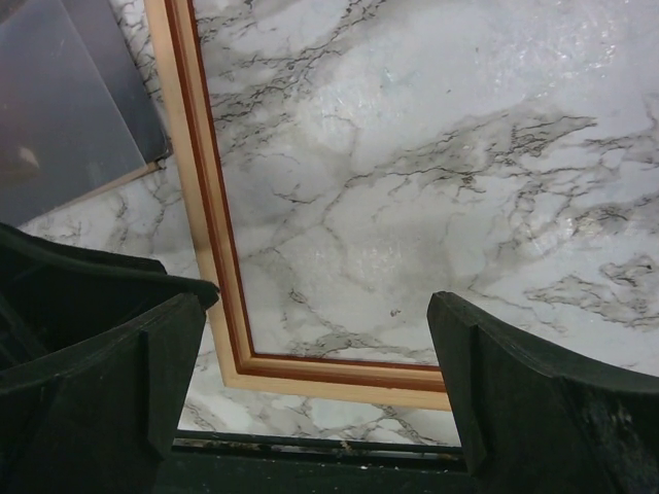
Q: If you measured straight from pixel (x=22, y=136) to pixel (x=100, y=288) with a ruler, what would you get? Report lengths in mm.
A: 221 mm.
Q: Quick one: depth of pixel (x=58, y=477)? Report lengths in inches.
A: 2.8 in.
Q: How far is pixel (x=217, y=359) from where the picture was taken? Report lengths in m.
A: 0.327 m.
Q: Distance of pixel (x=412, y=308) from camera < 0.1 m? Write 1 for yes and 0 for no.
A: 0
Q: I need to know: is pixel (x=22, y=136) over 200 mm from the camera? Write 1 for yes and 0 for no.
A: 1
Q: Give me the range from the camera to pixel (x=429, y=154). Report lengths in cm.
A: 23.2 cm.
